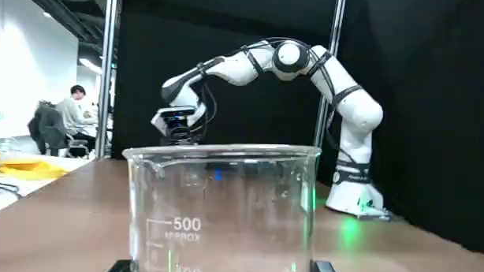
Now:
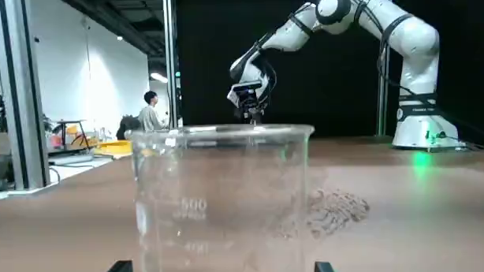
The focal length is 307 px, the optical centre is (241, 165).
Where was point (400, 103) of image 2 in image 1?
[338, 167]
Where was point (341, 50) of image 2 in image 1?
[286, 92]
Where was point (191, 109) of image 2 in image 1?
[123, 125]
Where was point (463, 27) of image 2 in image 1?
[396, 104]
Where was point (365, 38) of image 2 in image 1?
[309, 85]
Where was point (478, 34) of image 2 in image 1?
[408, 114]
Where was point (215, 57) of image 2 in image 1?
[159, 75]
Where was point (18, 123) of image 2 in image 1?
out of view
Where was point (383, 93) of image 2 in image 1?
[319, 140]
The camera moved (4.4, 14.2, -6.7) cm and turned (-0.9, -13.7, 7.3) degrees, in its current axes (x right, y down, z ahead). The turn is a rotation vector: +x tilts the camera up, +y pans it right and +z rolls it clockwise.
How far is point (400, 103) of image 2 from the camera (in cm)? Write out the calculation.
Same point in image 1: (338, 167)
Lens distortion: small
With the camera's turn undone = (338, 167) rotated by (0.9, 13.7, -7.3) degrees = (426, 143)
Disparity in y = 143 - 103 = 40 px
Pixels from centre = 143 - 165 = -22 px
Depth = (focal length * move down - pixels from centre * move ahead) / disparity = (307 * 14.2 - (-22) * (-6.7)) / 40 = (4359.4 - 147.4) / 40 = 4212 / 40 = 105.3 cm
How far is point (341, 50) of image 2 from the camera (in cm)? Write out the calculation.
Same point in image 1: (286, 92)
Lens distortion: small
With the camera's turn undone = (286, 92) rotated by (0.9, 13.7, -7.3) degrees = (354, 72)
Disparity in y = 72 - 50 = 22 px
Pixels from centre = 72 - 165 = -93 px
Depth = (focal length * move down - pixels from centre * move ahead) / disparity = (307 * 14.2 - (-93) * (-6.7)) / 22 = (4359.4 - 623.1) / 22 = 3736.3 / 22 = 169.8 cm
